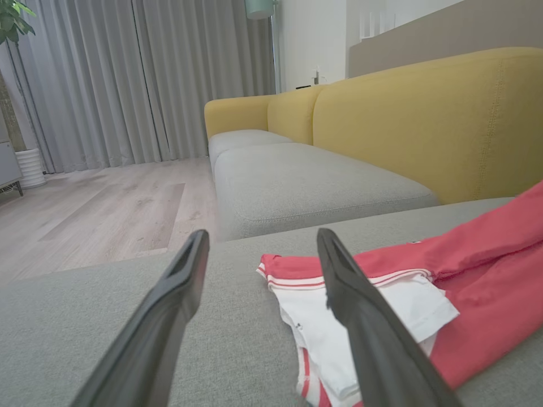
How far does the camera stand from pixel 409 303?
22.8 centimetres

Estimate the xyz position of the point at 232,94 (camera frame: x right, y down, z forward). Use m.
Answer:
(-0.485, -1.350, 3.462)

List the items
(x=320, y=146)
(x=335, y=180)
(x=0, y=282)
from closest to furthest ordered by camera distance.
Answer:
1. (x=335, y=180)
2. (x=0, y=282)
3. (x=320, y=146)

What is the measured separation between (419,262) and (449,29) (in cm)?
114.3

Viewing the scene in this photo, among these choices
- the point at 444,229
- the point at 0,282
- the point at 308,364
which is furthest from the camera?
the point at 0,282

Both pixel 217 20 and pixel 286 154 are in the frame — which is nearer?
pixel 286 154

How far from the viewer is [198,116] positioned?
11.305 feet

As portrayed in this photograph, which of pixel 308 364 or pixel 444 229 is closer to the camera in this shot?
pixel 308 364

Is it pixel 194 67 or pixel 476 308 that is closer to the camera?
pixel 476 308

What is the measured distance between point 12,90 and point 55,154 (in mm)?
766

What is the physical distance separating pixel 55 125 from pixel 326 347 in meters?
4.012

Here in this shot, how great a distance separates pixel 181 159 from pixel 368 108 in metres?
2.865

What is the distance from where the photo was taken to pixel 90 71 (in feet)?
9.998

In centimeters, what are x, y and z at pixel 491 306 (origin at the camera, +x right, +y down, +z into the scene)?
(18.6, 8.7, 23.0)

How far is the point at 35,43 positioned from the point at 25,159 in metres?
1.401

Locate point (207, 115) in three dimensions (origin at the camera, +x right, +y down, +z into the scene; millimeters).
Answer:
(-630, -873, 2737)

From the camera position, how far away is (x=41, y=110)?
9.946 ft

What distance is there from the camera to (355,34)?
173.8cm

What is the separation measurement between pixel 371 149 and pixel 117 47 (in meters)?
3.271

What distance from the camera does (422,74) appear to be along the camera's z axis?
83.8 centimetres

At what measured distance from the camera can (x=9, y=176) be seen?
2.158m

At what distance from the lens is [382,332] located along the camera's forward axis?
64 millimetres

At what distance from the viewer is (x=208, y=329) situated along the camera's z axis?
0.819 feet
